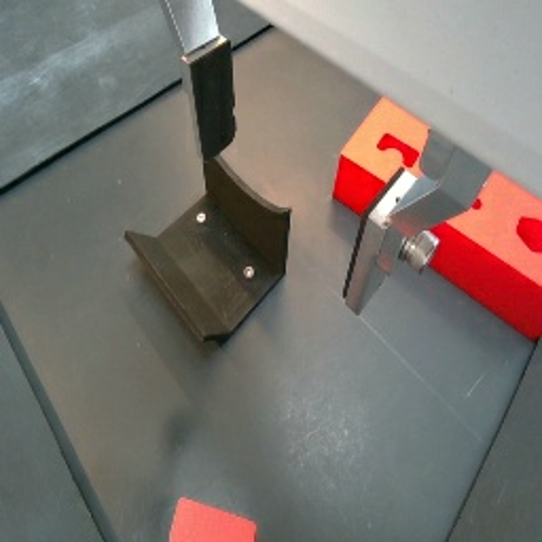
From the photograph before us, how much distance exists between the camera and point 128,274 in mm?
342

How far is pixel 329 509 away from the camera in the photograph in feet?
0.82

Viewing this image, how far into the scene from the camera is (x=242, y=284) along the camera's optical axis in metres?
0.33

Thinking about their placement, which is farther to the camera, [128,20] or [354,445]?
[128,20]

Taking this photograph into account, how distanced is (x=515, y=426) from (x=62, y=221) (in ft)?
1.53

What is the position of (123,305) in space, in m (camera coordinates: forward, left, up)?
(0.325, 0.139, -0.026)

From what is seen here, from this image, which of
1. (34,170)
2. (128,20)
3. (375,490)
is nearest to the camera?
(375,490)

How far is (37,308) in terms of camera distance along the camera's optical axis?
32.2 cm

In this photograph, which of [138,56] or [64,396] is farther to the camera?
[138,56]

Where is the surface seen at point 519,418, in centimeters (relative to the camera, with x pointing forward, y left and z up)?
(26.7, -20.8, -9.0)

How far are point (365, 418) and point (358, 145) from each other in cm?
21.3

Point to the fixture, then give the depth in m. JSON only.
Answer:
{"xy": [214, 274], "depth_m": 0.335}

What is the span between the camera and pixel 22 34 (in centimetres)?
39.4

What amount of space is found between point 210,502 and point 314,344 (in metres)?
0.13

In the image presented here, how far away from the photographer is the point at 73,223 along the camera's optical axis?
370 millimetres

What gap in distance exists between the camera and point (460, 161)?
0.276 ft

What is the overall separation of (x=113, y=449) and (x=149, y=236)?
157mm

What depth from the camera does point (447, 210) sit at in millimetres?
92
